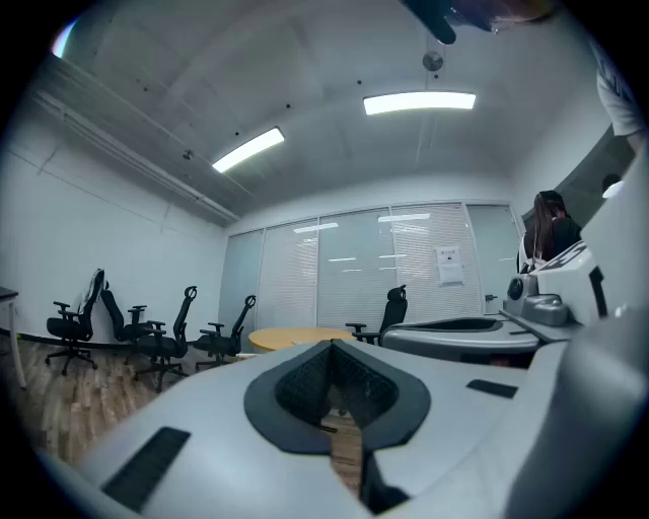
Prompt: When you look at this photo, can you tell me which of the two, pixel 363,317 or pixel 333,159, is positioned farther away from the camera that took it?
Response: Pixel 333,159

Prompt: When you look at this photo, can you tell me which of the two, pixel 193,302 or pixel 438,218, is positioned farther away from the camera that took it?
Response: Pixel 193,302

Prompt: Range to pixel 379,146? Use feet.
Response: Roughly 7.0 ft

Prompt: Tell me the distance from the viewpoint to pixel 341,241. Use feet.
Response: Roughly 6.9 ft

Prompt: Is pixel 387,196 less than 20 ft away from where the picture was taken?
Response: Yes

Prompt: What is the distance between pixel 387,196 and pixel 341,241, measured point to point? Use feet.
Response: Roughly 3.1 ft

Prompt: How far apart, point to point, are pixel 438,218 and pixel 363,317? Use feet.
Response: Roughly 5.3 ft

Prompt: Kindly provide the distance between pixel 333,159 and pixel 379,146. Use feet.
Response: Roughly 2.7 ft

